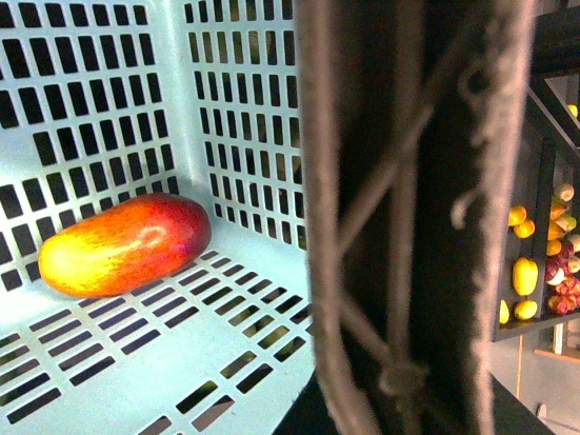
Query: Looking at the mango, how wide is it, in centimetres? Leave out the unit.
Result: 5.6
